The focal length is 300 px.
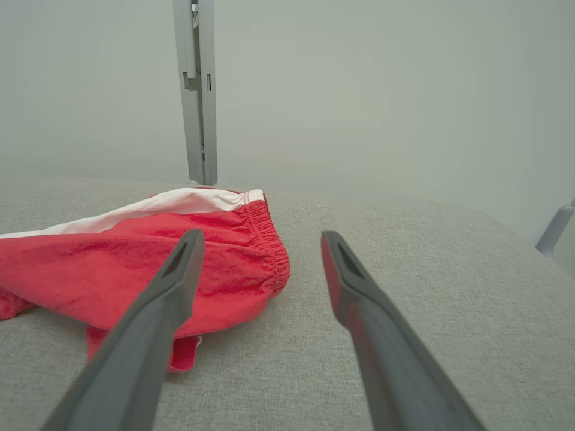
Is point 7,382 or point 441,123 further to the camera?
point 441,123

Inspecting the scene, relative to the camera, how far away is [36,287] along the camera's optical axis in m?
0.18

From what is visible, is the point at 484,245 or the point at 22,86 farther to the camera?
the point at 22,86

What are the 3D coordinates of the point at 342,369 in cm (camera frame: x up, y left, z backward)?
(-10.9, -3.9, -21.5)

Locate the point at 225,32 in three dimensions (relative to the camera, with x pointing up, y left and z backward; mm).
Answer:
(386, 129, -603)

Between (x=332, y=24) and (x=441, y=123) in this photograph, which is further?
(x=441, y=123)

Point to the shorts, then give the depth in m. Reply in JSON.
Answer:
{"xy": [49, 270], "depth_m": 0.187}

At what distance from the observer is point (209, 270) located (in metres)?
0.20

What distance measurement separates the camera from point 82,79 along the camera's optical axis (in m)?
0.62

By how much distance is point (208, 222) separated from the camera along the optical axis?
0.26 m

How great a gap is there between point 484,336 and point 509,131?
0.67 metres

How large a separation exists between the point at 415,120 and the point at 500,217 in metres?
0.39

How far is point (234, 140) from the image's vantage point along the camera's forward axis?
2.362 feet

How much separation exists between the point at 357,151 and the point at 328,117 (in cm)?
11.3

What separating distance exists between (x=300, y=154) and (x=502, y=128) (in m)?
0.47

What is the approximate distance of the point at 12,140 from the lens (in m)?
0.68

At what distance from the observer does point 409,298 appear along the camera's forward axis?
0.930 ft

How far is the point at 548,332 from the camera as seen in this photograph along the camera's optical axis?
10.82 inches
